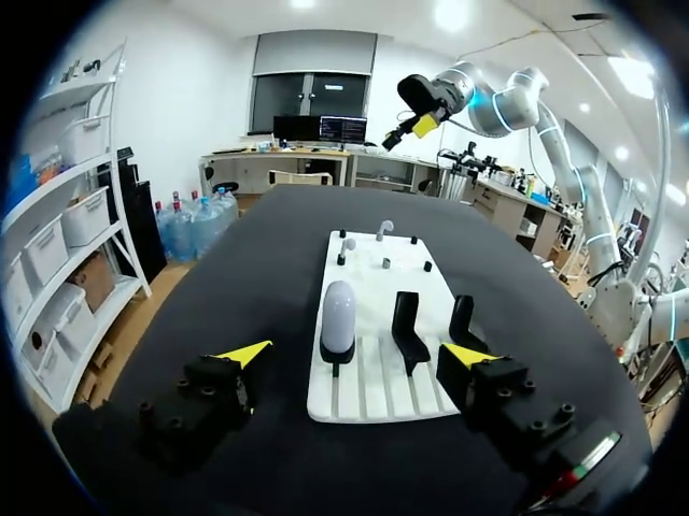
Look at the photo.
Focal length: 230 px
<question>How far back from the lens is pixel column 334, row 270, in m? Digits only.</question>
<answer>0.284</answer>
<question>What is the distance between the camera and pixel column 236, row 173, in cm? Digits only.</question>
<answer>268.1</answer>
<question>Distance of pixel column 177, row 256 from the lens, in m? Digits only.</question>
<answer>1.397</answer>
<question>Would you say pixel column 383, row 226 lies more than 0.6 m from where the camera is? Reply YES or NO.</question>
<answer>NO</answer>
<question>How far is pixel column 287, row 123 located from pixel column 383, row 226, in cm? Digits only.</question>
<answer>261.0</answer>
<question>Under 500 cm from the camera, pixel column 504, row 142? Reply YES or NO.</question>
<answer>YES</answer>
